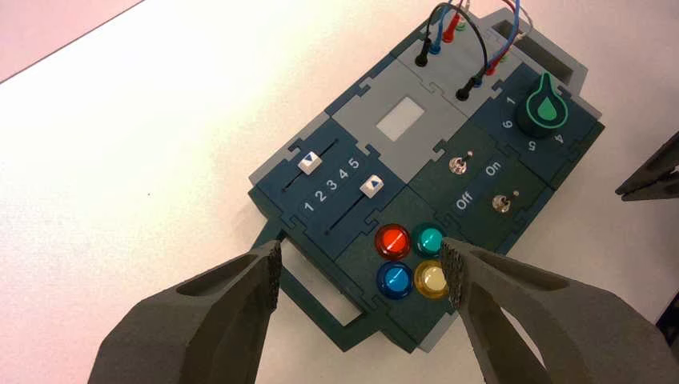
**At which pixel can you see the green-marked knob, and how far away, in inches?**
544,108, 14 inches

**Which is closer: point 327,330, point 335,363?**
point 327,330

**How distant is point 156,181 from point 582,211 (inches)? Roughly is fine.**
roughly 20 inches

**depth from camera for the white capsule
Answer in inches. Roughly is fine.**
I don't see the white capsule anywhere in the frame.

